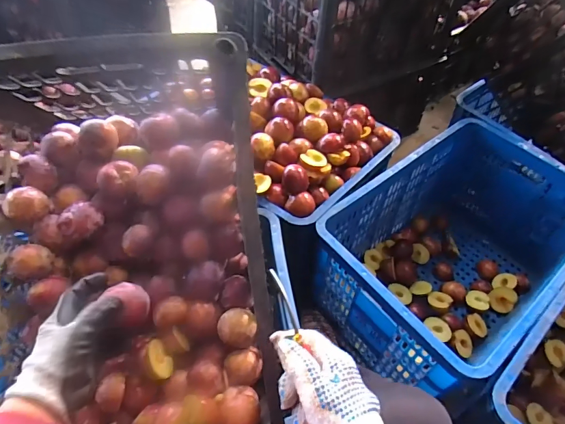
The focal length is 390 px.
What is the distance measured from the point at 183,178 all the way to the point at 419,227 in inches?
26.77

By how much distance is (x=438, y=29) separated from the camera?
1070 mm

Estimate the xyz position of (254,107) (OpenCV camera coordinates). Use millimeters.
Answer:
(-58, -217, 816)

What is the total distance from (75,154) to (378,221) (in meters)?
0.66

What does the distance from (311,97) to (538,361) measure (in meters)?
0.75

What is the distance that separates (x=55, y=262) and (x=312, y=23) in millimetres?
713

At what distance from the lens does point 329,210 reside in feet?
2.41

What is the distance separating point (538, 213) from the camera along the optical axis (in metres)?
0.93

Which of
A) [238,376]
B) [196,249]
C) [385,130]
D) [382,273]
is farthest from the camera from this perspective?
[382,273]

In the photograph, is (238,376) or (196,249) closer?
(238,376)

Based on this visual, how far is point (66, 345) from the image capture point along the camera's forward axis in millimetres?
374

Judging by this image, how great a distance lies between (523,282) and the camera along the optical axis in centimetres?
98.3

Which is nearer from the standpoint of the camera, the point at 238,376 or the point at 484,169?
the point at 238,376

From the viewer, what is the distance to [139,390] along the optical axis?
1.672 feet

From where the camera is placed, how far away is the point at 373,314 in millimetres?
713

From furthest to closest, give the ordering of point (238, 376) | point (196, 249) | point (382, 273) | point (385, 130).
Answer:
point (382, 273) → point (385, 130) → point (196, 249) → point (238, 376)

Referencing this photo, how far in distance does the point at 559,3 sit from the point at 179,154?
838 mm

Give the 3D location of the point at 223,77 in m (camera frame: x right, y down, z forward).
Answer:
(-0.093, -0.211, 0.617)

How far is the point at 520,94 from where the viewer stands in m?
0.97

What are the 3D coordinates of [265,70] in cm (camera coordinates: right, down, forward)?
(-4.0, -33.9, 94.3)

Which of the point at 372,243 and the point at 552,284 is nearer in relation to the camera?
the point at 552,284

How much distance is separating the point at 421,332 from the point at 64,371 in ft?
1.57

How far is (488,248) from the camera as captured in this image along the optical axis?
111.0 centimetres
